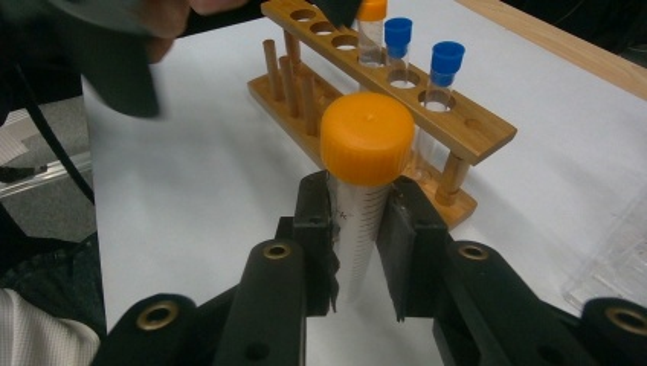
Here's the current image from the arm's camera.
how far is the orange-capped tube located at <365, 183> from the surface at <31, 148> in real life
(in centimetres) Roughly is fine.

162 centimeters

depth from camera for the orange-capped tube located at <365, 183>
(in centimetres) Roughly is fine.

6 centimeters

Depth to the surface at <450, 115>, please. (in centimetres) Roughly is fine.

19 centimeters

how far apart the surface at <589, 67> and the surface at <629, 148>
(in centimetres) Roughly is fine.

17 centimeters

